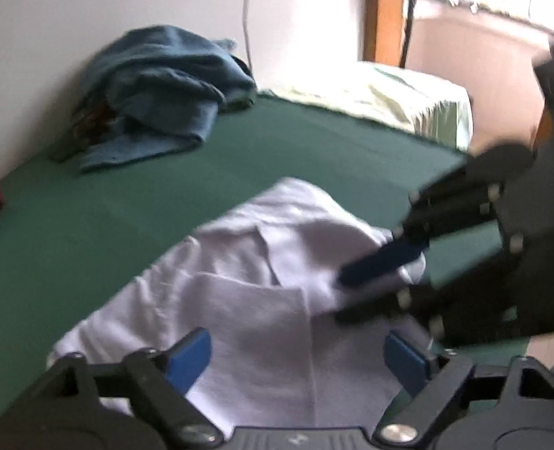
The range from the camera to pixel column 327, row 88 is one hundred one centimetres.
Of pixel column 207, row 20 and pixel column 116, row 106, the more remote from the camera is pixel column 207, row 20.
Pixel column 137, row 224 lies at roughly thirty-four centimetres from the camera.
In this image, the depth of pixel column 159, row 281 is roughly twenty-one centimetres.
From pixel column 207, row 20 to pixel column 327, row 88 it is forty-four centimetres.
